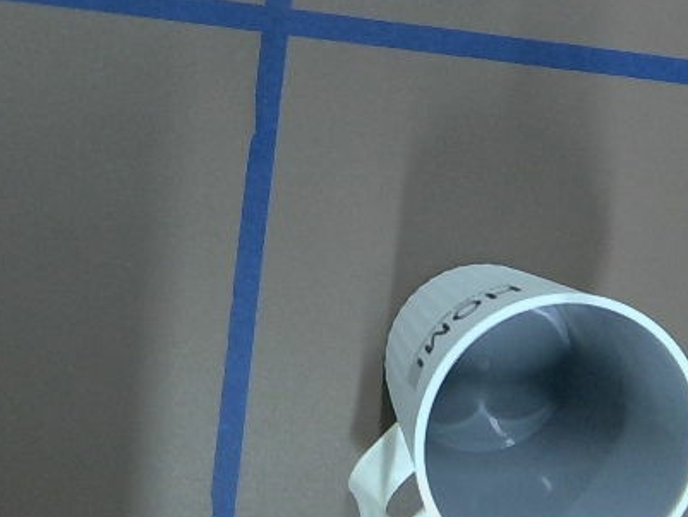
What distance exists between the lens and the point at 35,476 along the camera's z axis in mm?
308

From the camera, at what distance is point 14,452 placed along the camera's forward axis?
0.306 meters

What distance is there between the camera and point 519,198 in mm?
305

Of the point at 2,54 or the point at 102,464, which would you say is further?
the point at 102,464

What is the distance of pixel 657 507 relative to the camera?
0.244 metres

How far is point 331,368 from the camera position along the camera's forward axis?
1.015 feet

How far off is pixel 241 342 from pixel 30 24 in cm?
14.1

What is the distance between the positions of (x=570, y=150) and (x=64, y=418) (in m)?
0.219

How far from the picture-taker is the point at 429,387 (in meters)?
0.214

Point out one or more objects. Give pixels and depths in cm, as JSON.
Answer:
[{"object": "cup", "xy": [541, 461], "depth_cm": 29.0}]

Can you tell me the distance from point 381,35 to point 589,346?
5.41 inches

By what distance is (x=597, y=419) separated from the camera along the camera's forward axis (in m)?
0.282

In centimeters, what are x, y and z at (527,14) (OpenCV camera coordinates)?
(7.0, -9.3, 29.7)

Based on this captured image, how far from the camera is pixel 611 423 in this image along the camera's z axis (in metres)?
0.275

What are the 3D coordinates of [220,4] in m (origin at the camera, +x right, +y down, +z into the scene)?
(-0.046, -0.094, 0.290)

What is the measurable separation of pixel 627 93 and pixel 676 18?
0.035 meters
